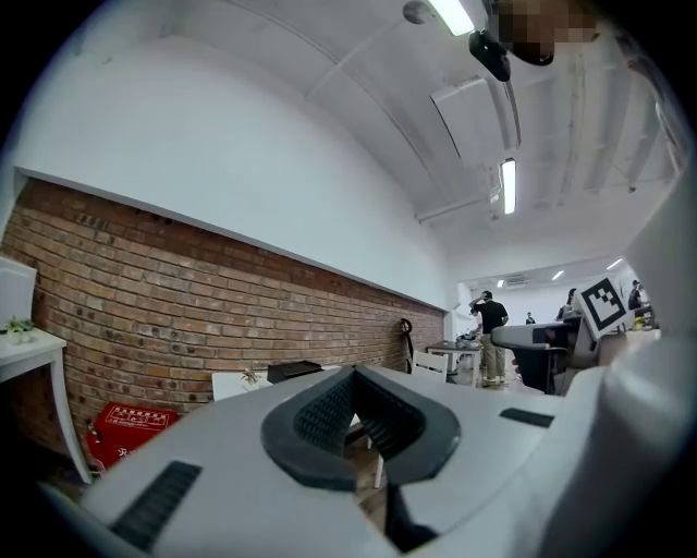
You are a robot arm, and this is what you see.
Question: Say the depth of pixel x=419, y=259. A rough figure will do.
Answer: 2.3 metres.

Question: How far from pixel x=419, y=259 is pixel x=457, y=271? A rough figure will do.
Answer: 1.9 metres.

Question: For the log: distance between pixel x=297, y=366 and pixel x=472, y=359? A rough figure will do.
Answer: 4.7 metres.

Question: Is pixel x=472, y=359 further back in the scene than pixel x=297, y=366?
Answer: Yes.

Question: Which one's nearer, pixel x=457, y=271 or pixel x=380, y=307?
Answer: Pixel x=380, y=307.

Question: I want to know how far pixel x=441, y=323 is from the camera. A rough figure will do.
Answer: 3.2 metres.

